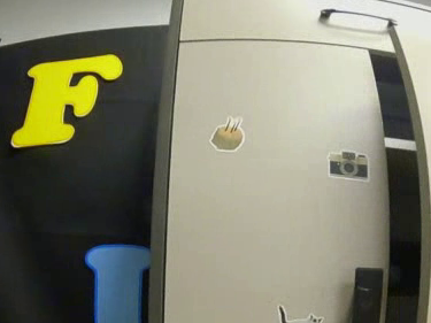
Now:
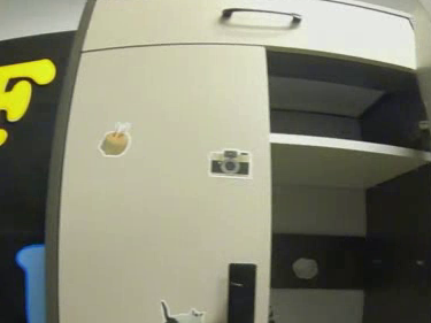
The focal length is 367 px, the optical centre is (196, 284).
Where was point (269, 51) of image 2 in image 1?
[372, 54]
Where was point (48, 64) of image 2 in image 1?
[115, 60]
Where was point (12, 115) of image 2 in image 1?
[79, 110]
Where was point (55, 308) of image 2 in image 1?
[159, 309]
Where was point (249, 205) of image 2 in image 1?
[369, 208]
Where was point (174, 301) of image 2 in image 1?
[291, 306]
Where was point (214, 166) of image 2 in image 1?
[333, 167]
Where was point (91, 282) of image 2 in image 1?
[202, 284]
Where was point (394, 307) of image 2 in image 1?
out of view
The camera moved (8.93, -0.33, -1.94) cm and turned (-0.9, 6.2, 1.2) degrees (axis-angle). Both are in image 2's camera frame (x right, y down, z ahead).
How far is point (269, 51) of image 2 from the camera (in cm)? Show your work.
Same point in image 1: (372, 54)
Lens distortion: too large to triangulate
Depth by eye ≈ 41.7 cm
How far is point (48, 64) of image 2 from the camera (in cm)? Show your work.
Same point in image 1: (115, 60)
Lens distortion: too large to triangulate
Depth by eye ≈ 77.9 cm
